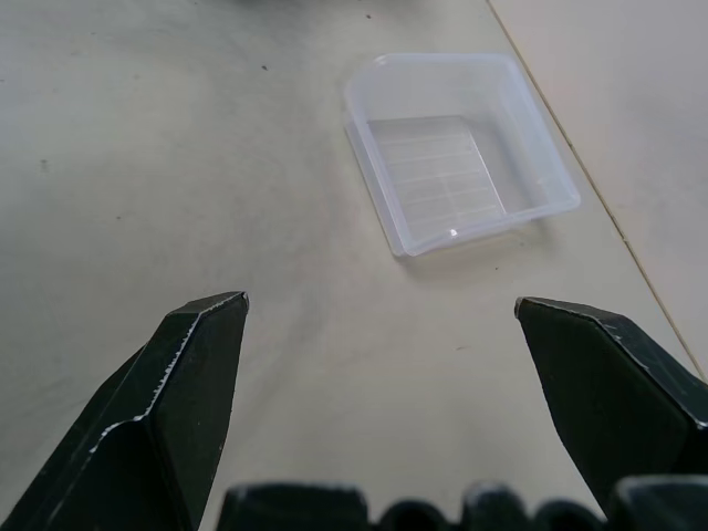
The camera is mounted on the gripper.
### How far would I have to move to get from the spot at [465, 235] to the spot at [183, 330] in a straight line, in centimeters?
19.4 centimeters

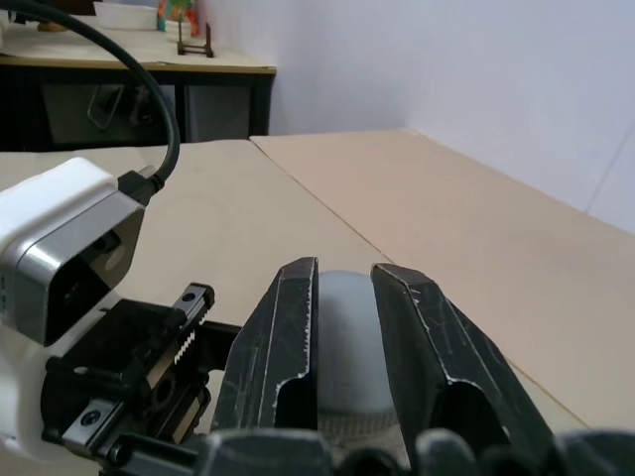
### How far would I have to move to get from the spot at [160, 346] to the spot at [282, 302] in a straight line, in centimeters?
8.2 centimeters

